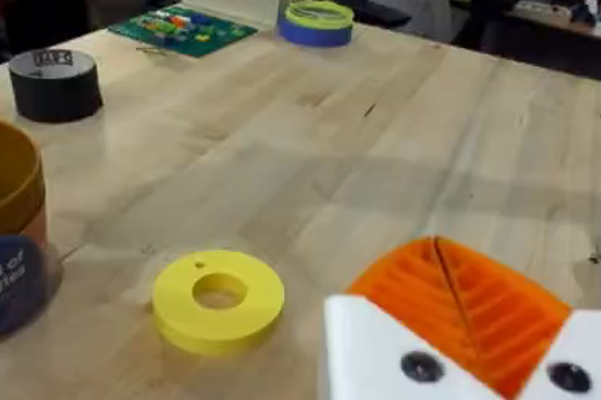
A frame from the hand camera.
Report the depth value at the black tape roll at [56, 85]. Roughly 0.569 m from the viewpoint.
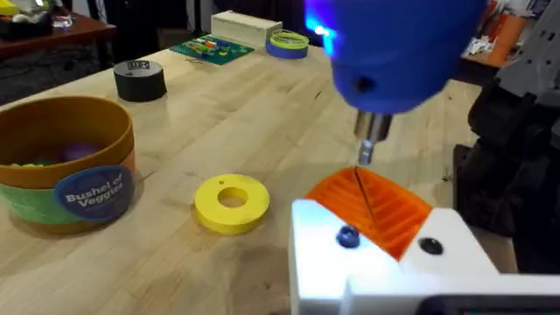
Report the depth value at the black tape roll at [139, 80]. Roughly 0.570 m from the viewpoint.
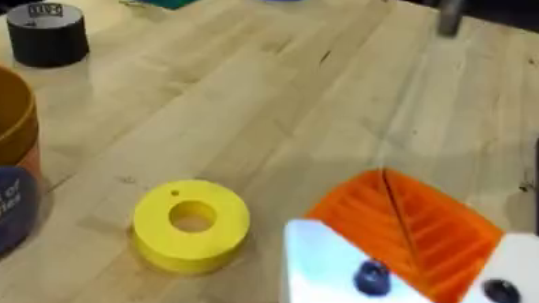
Report the depth value at the black tape roll at [47, 34]. Roughly 0.570 m from the viewpoint.
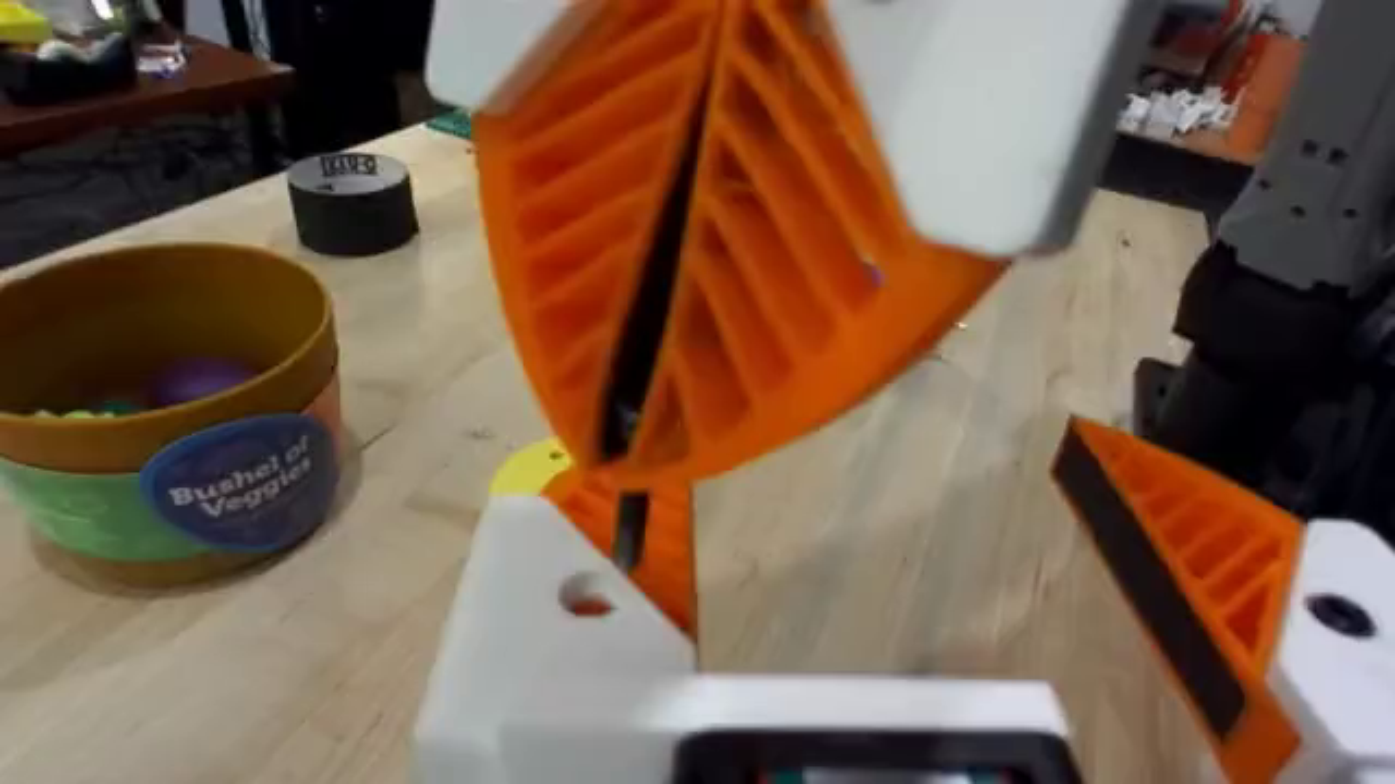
Report the depth value at the reddish-brown side table at [166, 92]. Roughly 1.197 m from the viewpoint.
